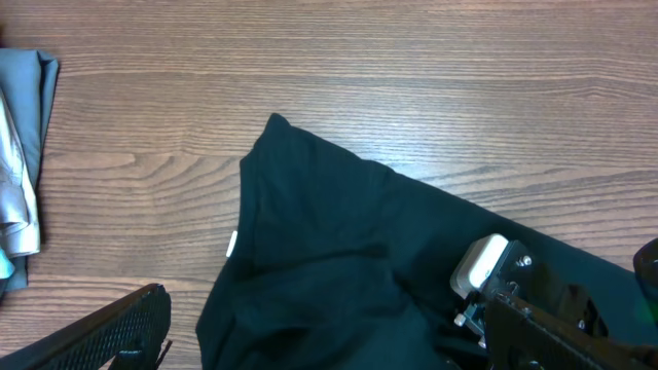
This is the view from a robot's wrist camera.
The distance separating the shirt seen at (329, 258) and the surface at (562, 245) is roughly 9 inches.
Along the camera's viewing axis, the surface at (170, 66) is 14 inches out.
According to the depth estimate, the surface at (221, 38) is 14 inches from the camera.
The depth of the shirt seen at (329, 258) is 13 inches.
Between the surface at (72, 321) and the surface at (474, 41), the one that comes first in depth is the surface at (72, 321).
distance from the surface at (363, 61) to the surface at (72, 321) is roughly 15 inches
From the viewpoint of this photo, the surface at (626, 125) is 14 inches away.
